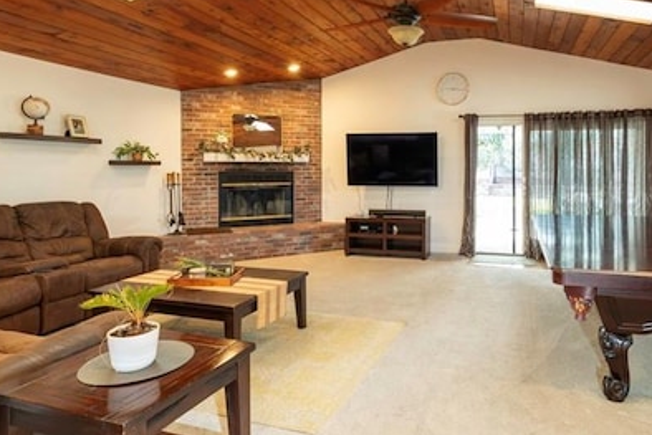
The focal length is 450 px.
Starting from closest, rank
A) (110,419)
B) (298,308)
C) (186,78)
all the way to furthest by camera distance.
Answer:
(110,419)
(298,308)
(186,78)

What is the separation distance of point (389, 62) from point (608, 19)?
3.24m

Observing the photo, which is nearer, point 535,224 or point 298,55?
point 535,224

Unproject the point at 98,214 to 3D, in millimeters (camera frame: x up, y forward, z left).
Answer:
(77, 5151, 2265)

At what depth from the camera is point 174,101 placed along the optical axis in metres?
6.39

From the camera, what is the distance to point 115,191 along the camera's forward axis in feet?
19.3

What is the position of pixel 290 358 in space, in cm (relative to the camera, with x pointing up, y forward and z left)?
(-92, 322, 20)

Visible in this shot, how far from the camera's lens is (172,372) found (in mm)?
1801

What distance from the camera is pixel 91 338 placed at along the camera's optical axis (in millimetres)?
2214

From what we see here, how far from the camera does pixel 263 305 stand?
3.26 metres

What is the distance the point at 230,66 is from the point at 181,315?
3.38 m

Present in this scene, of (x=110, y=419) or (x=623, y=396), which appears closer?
(x=110, y=419)

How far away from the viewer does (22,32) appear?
13.6 feet

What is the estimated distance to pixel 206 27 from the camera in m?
4.24

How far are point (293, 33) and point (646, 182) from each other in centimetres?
452

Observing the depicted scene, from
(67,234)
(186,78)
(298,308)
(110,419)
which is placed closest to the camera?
(110,419)

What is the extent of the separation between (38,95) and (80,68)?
1.73 feet

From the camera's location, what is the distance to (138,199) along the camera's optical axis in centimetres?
613

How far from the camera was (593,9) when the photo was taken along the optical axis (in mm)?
3561

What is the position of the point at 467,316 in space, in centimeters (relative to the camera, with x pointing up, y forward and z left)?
(-83, 378, -122)

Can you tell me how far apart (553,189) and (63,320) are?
524 centimetres

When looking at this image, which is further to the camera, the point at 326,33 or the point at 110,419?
the point at 326,33

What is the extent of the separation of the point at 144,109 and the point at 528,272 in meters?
5.15
